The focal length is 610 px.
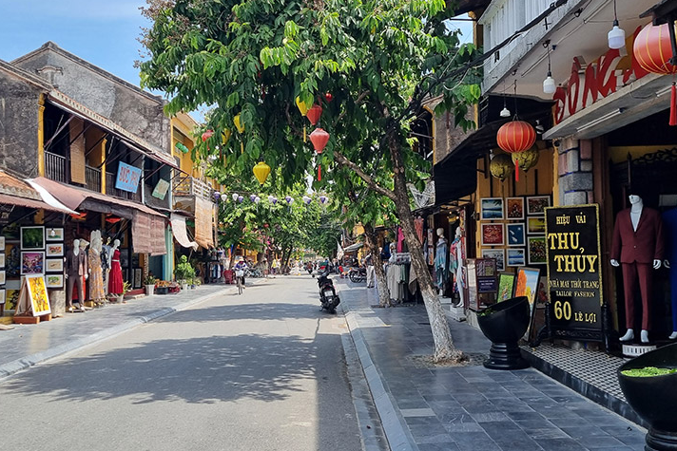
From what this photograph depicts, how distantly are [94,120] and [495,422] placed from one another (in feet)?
51.3

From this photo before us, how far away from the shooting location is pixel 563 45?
7218 millimetres

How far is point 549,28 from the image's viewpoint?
722 cm

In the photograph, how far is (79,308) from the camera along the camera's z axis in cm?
1801

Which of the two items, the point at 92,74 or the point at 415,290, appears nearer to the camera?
the point at 415,290

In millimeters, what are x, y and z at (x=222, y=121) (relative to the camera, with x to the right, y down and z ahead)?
(-1529, -1385, 8056)

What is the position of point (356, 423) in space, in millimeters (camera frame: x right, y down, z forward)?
(185, 2086, 6435)

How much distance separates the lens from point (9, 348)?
11.1 metres

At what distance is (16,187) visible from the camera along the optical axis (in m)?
13.5

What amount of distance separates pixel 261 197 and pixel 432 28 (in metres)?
27.4

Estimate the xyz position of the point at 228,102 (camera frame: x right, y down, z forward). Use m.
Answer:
(-1.36, -1.53, 7.51)

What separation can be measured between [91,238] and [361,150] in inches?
445

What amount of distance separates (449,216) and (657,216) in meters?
10.4

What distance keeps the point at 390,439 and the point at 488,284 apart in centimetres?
694

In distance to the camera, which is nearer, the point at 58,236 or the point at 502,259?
the point at 502,259

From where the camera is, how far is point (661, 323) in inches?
333

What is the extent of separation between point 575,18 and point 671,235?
3.39 m

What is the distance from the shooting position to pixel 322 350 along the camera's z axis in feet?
37.4

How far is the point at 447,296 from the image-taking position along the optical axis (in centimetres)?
1726

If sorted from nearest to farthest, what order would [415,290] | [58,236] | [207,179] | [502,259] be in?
[502,259] < [58,236] < [415,290] < [207,179]

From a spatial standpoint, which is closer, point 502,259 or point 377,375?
point 377,375

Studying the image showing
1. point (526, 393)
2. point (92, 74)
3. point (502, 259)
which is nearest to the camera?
point (526, 393)

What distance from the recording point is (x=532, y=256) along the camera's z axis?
12611mm
